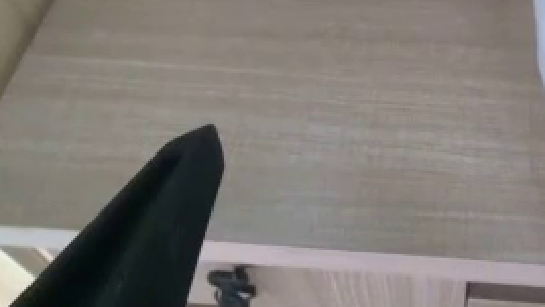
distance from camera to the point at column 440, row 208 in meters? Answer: 0.382 m.
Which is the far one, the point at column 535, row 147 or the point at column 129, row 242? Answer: The point at column 535, row 147.
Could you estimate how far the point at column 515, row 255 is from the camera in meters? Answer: 0.356 m.
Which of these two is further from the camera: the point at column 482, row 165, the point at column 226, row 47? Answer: The point at column 226, row 47.
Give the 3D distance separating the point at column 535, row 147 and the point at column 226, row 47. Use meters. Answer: 0.219 m.
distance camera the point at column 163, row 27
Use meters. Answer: 0.505 m.
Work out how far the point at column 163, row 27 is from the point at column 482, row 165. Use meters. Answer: 0.247 m.
